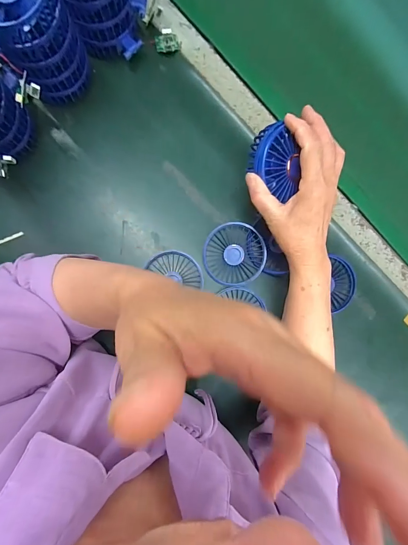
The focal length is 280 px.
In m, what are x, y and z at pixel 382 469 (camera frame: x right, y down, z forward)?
(0.047, 0.052, 0.069)

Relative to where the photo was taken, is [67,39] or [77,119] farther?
[77,119]

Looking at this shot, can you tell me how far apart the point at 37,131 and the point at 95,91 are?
9.7cm

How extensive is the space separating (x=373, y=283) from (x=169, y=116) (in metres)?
0.39

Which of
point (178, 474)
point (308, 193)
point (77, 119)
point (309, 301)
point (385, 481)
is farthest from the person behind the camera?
point (77, 119)

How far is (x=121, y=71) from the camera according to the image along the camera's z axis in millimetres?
422

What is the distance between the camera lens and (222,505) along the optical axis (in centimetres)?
17.0

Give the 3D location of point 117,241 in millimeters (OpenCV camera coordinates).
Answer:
(-126, -41, 413)

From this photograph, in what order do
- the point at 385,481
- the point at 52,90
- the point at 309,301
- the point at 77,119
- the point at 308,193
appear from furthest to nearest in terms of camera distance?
the point at 77,119 → the point at 52,90 → the point at 309,301 → the point at 308,193 → the point at 385,481

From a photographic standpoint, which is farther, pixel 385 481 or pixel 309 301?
pixel 309 301

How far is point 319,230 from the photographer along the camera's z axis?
1.038 ft

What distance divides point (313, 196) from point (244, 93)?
0.22 m

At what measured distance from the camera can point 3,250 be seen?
0.40 metres

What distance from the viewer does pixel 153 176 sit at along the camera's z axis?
421 mm

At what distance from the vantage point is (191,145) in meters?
0.43

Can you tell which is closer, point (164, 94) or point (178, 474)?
point (178, 474)

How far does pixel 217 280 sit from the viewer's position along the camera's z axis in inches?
16.35

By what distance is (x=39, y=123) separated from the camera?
0.41 meters

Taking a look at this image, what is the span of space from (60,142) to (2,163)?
9.1 centimetres

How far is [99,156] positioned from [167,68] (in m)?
0.15

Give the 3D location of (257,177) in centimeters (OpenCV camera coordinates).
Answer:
(5.8, -10.0, 31.6)

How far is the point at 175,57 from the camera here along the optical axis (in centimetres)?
42.1

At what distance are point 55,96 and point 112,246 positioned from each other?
19.6 centimetres
